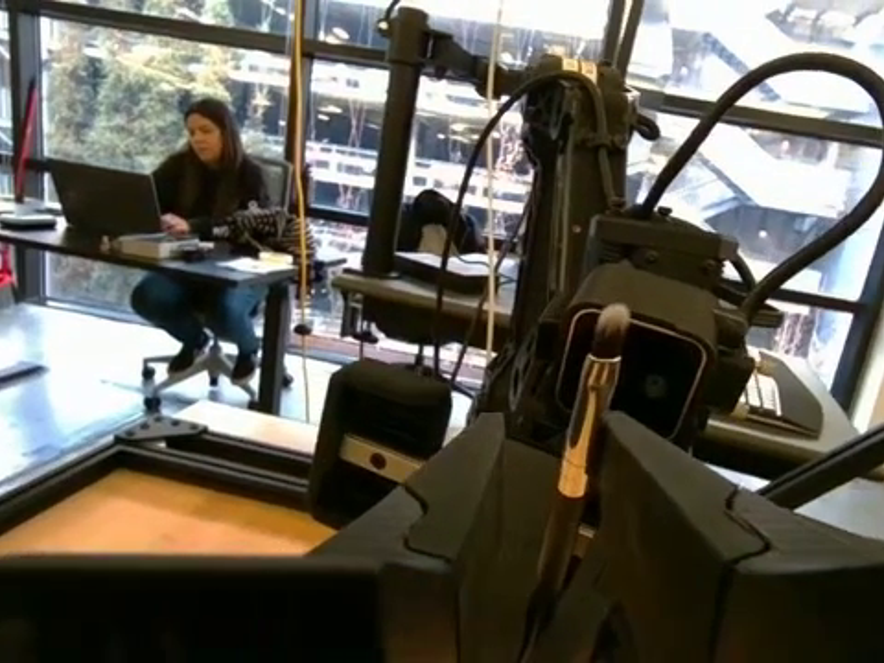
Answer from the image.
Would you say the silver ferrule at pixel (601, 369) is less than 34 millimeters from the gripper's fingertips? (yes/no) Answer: Yes.
